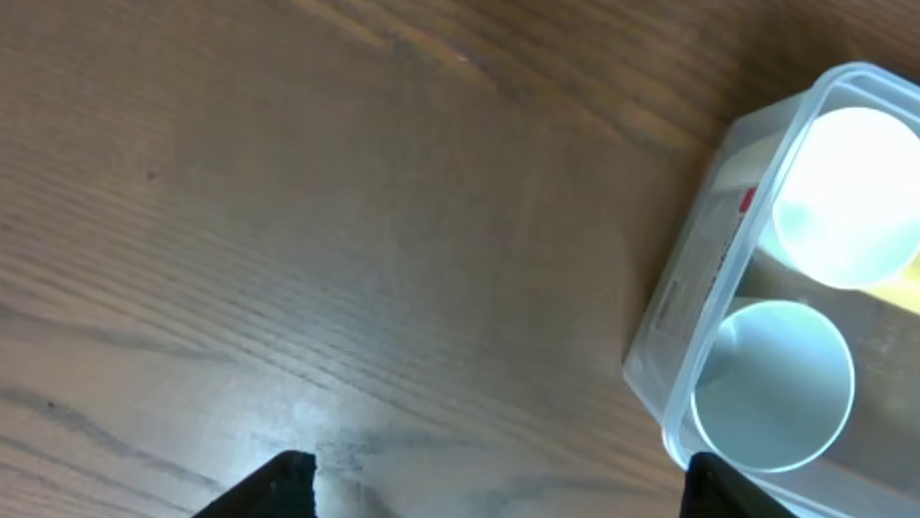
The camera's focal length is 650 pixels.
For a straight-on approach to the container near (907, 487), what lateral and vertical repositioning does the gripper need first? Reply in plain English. The offset is 25.8 cm to the right and 22.8 cm down.
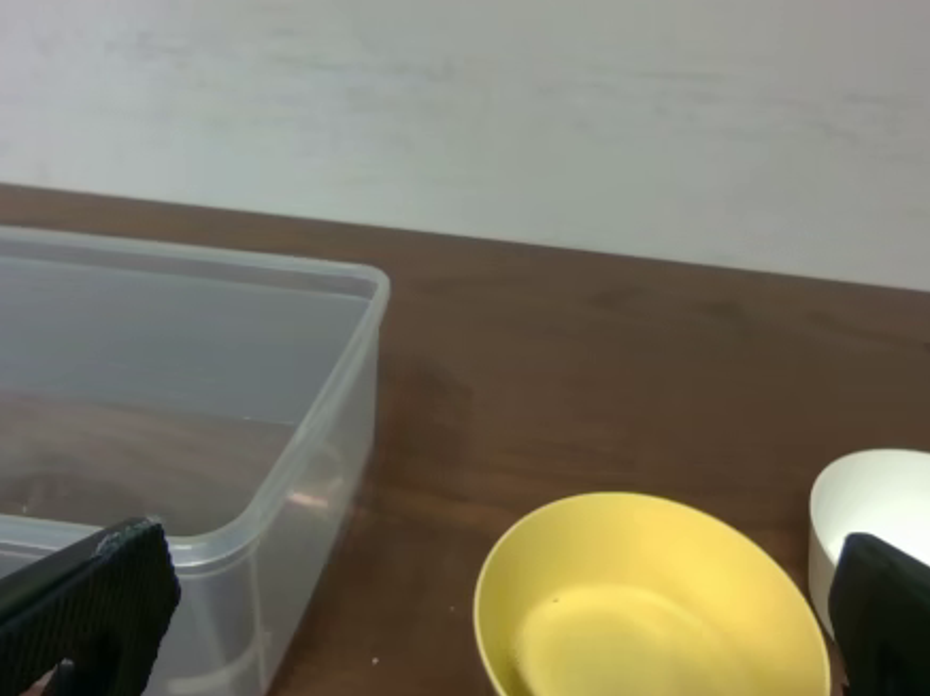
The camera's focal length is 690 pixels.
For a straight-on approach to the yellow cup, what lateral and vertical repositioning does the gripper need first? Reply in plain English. The offset is 6.2 cm to the right and 15.6 cm down.
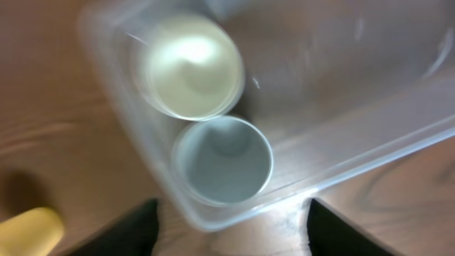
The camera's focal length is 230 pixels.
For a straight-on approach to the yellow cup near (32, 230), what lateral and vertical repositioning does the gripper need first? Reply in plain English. The offset is 23.2 cm to the left and 15.5 cm down.
